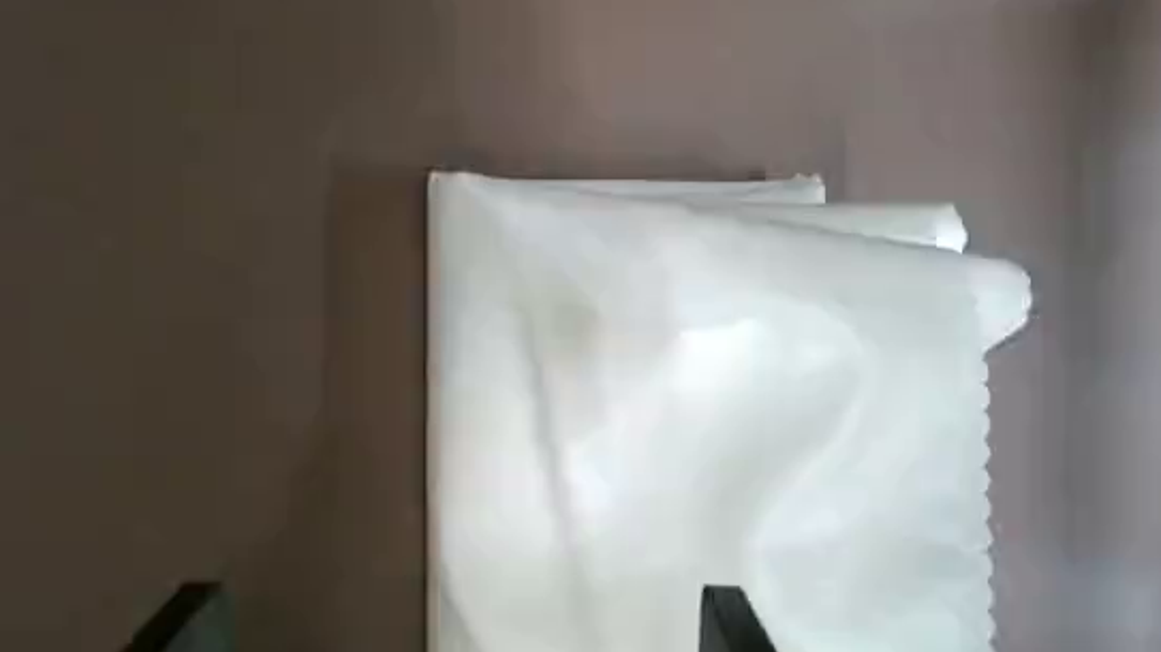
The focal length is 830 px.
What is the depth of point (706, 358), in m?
0.21
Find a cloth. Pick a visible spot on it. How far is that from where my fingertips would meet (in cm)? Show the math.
Where the fingertips would meet: pixel (468, 599), depth ~ 15.6 cm
Cloth: pixel (704, 488), depth ~ 21.9 cm
Forward = object depth - fingertip depth = 21.9 - 15.6 = 6.3 cm
Right of the fingertips ~ 5.9 cm
Down from the fingertips ~ -0.9 cm
Straight-line distance = sqrt(forward**2 + right**2 + down**2) = sqrt(6.3**2 + 5.9**2 + (-0.9)**2) = 8.7 cm
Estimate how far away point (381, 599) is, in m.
0.24
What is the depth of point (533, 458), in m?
0.22
